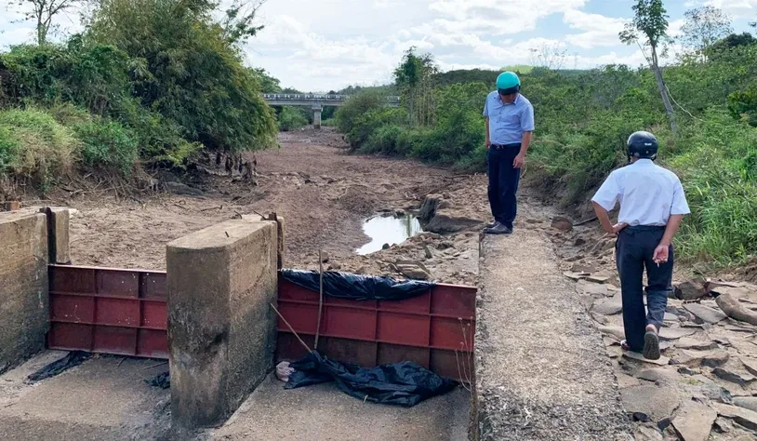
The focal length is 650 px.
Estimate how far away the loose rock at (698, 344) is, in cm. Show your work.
Opposite edges: (674, 342), (717, 346)
Actual size: about 38.8 cm
Size in the image = sqrt((717 - 674)^2 + (346 - 342)^2) = 43 px
Distance from the camera = focal length * actual size / size in the image = 650 * 38.8 / 43 = 586.5 cm
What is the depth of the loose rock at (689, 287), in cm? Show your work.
Opposite edges: (673, 293), (709, 283)
Actual size: about 42.3 cm
Size in the image = sqrt((709 - 673)^2 + (293 - 283)^2) = 37 px
Distance from the camera = focal length * actual size / size in the image = 650 * 42.3 / 37 = 743.1 cm
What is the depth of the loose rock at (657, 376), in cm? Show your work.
Opposite edges: (637, 372), (677, 379)
Actual size: about 31.1 cm
Size in the image = sqrt((677 - 637)^2 + (379 - 372)^2) = 41 px
Distance from the camera = focal length * actual size / size in the image = 650 * 31.1 / 41 = 493.0 cm
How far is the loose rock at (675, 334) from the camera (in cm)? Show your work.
Opposite edges: (659, 331), (695, 332)
Actual size: about 33.6 cm
Size in the image = sqrt((695 - 659)^2 + (332 - 331)^2) = 36 px
Distance from the camera = focal length * actual size / size in the image = 650 * 33.6 / 36 = 606.7 cm
